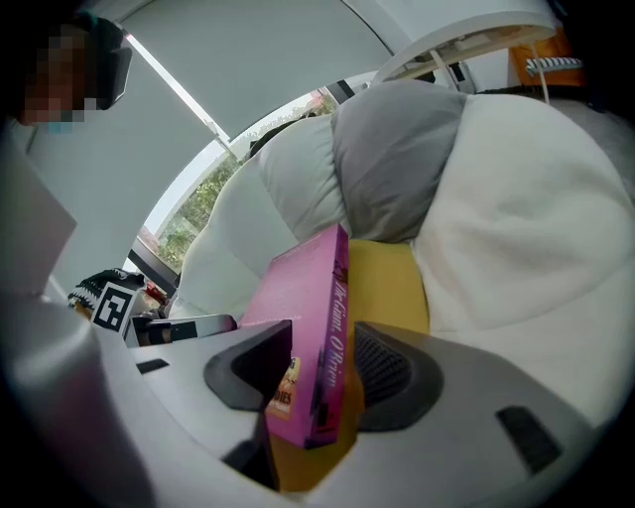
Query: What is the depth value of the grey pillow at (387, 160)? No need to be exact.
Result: 18 cm
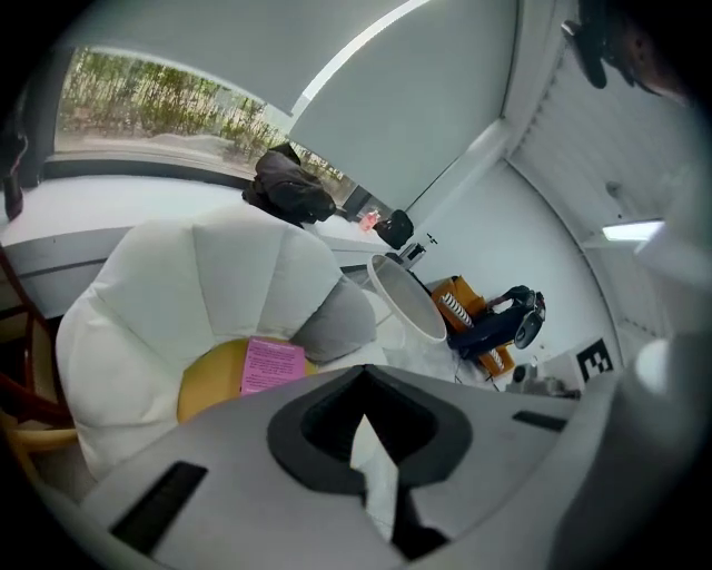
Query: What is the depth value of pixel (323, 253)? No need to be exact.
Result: 56 cm
